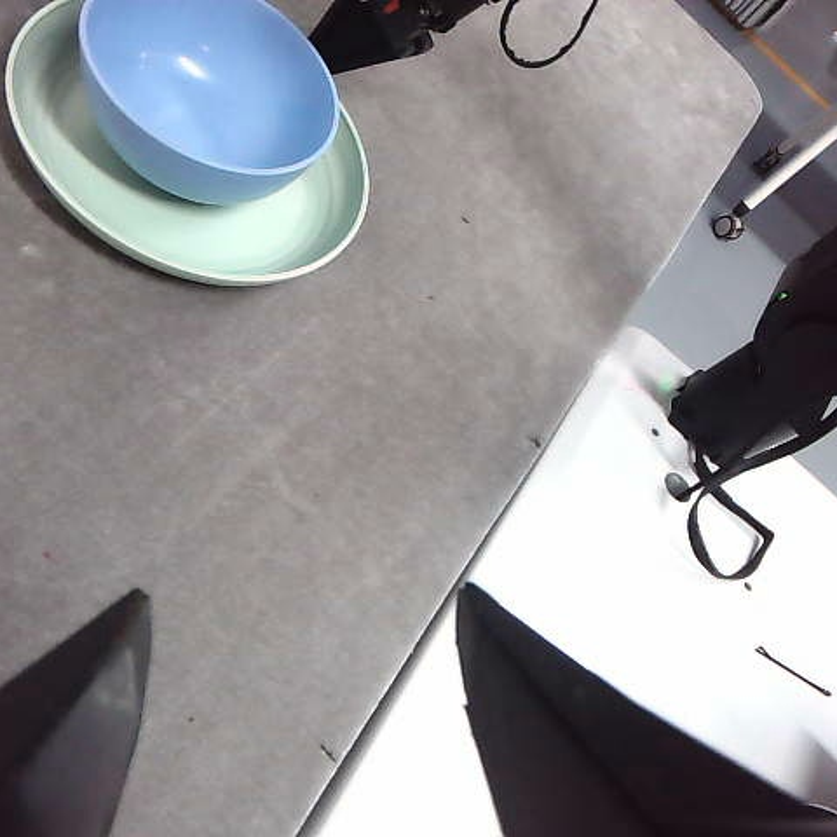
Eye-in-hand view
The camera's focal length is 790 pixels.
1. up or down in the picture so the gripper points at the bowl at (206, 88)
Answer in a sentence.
To face the bowl at (206, 88) head-on, the arm should shift in its camera frame up.
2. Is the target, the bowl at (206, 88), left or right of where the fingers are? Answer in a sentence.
Relative to the gripper, the bowl at (206, 88) is on the left.
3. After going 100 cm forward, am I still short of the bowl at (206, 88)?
Nope.
